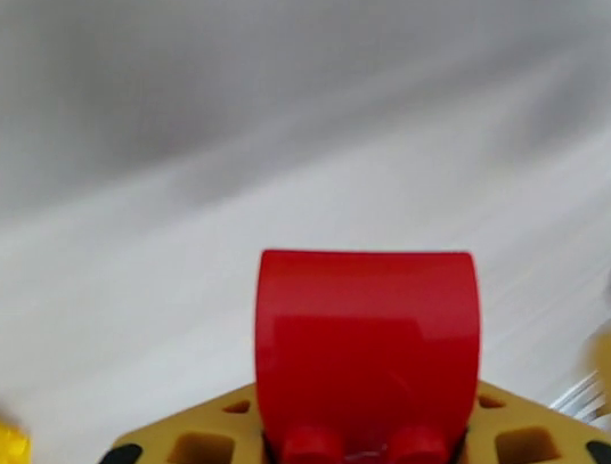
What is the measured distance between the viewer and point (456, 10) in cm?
14.7

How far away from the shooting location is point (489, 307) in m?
0.213

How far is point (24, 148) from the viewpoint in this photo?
11.9cm

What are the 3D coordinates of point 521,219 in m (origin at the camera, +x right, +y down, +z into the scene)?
(0.095, -0.004, 0.198)

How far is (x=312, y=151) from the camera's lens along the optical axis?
151 millimetres

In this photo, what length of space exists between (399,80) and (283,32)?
0.043 meters

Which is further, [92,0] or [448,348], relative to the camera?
[92,0]

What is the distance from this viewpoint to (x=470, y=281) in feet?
0.218

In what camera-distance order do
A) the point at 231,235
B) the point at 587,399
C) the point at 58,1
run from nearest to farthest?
the point at 58,1, the point at 231,235, the point at 587,399

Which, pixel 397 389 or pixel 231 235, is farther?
pixel 231 235

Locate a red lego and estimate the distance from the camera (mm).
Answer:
(366, 355), 63 mm

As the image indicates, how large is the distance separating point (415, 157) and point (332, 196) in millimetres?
33

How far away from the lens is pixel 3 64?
0.107 m

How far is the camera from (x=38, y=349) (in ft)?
0.475

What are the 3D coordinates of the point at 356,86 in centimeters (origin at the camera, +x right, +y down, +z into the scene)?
(1.6, -4.6, 14.7)

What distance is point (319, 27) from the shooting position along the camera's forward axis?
0.135 metres

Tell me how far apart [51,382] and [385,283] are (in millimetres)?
145

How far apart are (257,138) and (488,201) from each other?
0.330ft
